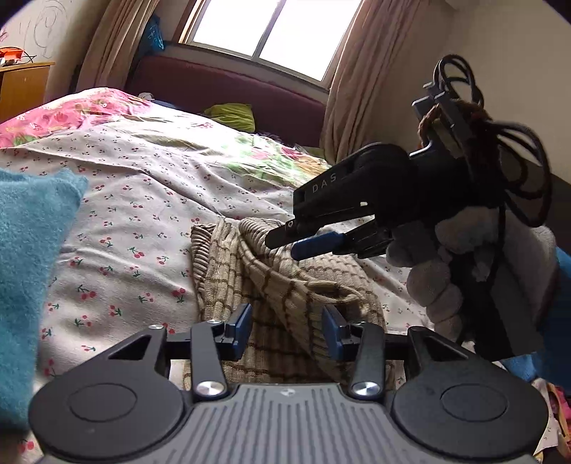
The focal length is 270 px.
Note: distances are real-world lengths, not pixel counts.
straight-line distance the spot at pixel (491, 304) to the spot at pixel (182, 371) - 22.1 centimeters
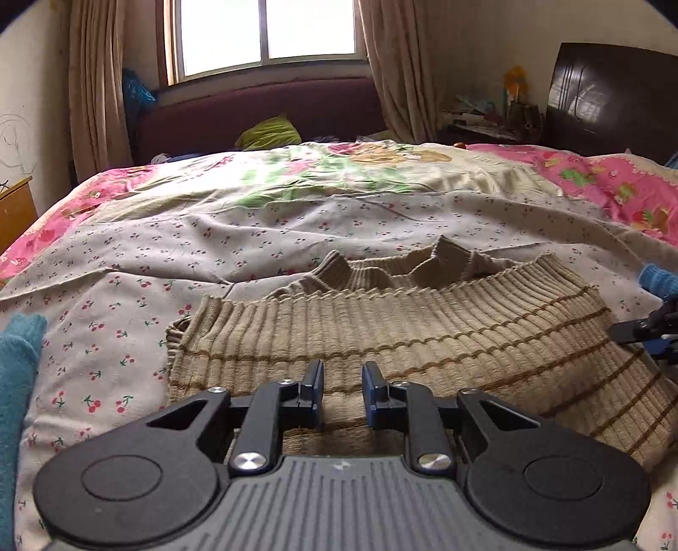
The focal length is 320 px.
straight-line distance the spot at pixel (297, 193) to the spot at pixel (476, 92) - 194.7 centimeters
